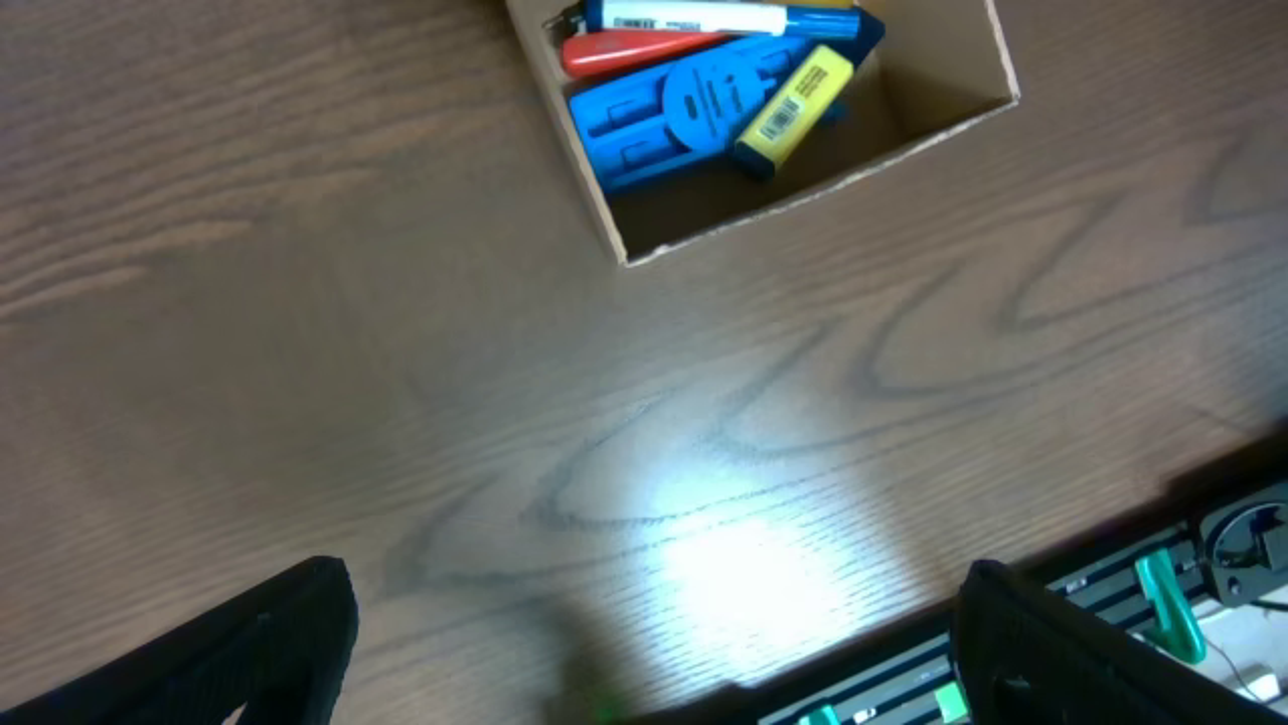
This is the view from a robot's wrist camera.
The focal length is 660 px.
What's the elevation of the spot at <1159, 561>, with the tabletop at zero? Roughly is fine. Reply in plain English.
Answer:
It's 1 inch up.
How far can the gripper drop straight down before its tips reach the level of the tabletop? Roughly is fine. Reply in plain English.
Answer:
The drop is 11 inches.
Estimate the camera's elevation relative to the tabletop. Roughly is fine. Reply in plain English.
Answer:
The camera is at 15 inches.
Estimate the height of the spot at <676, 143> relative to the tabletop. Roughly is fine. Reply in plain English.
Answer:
It's 1 inch up.
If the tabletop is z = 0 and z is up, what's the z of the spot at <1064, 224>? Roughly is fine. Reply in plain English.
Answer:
Its height is 0 inches.
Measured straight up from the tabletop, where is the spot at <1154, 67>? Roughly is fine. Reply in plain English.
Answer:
Its height is 0 inches.
